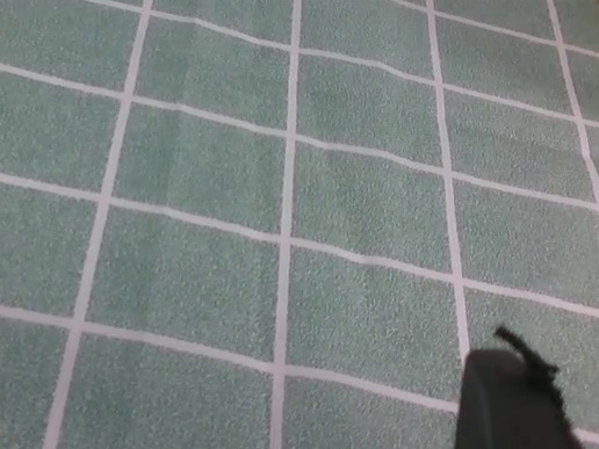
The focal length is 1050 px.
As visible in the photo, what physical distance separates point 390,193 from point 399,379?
0.062 m

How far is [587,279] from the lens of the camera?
0.982 ft

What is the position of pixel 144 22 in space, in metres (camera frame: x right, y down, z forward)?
(-0.047, -0.061, 0.310)

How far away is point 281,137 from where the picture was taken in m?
0.297

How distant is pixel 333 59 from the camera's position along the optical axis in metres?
0.327

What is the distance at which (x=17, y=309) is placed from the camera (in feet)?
0.766

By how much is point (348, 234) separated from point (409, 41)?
93 millimetres

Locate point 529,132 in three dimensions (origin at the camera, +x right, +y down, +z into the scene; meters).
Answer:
(0.072, -0.029, 0.334)

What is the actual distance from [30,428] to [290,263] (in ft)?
0.265

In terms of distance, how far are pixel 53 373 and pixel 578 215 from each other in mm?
165

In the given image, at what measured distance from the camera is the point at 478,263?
0.950 ft

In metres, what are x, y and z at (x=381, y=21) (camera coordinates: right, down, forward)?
(0.027, -0.068, 0.348)

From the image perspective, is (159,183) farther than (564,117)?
No

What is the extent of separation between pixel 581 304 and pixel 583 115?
82 mm

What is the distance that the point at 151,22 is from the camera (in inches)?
12.25

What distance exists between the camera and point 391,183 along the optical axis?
11.78 inches

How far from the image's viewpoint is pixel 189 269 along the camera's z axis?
10.09 inches

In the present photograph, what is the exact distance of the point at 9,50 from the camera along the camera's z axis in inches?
11.22

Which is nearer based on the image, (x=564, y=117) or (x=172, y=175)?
(x=172, y=175)

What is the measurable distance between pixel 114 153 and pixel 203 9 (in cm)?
7.3

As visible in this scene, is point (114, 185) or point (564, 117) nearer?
point (114, 185)
